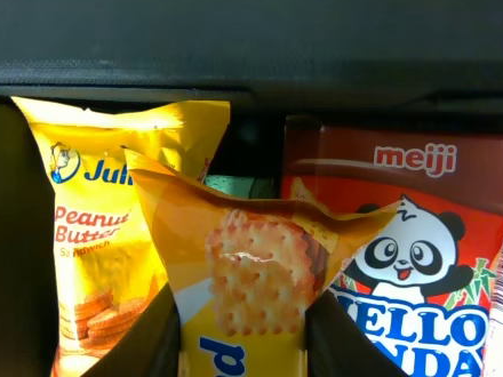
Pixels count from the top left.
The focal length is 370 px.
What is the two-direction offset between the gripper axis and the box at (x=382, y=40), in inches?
right 1.2 in; up 2.5 in
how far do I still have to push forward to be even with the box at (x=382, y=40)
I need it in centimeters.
1.2 cm
